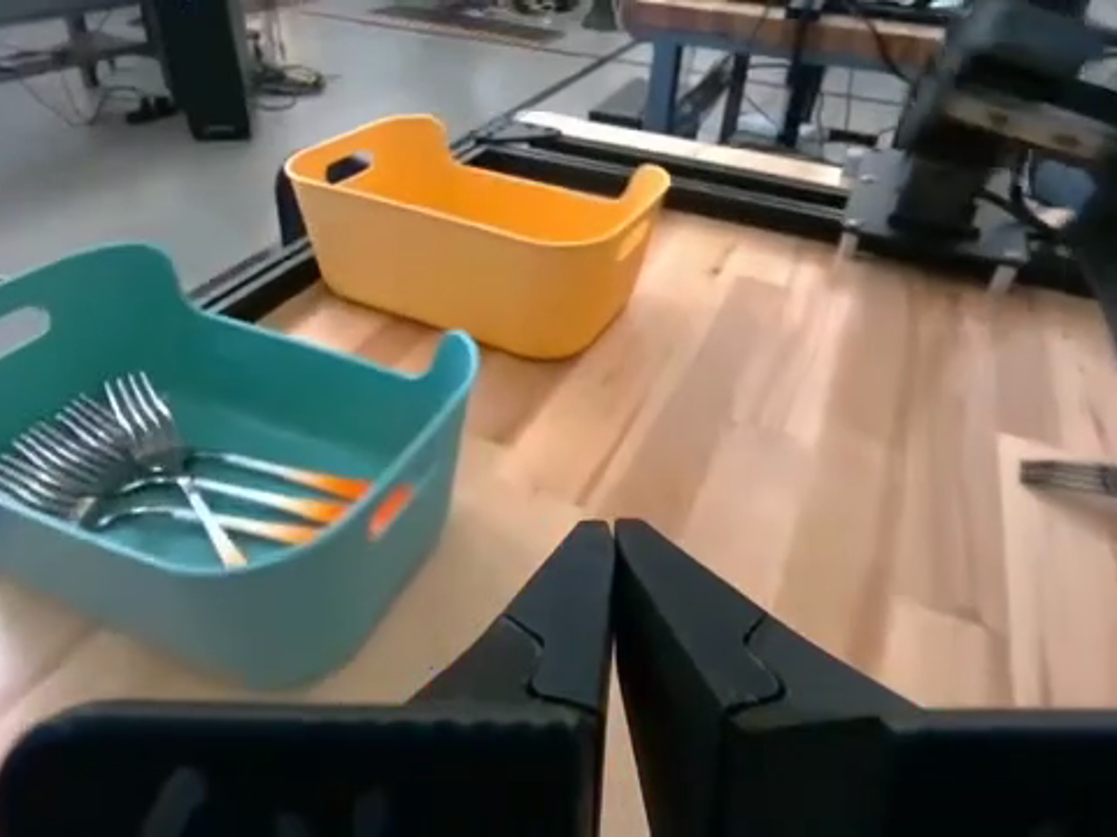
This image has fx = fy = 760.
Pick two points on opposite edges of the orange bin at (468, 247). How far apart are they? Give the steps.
Actual span ≈ 19.3 cm
Edges: (298, 196), (637, 271)
Apparent span = sqrt((637 - 298)^2 + (271 - 196)^2) = 347 px
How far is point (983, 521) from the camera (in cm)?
33.7
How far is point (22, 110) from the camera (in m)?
3.361
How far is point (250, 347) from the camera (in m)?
0.340
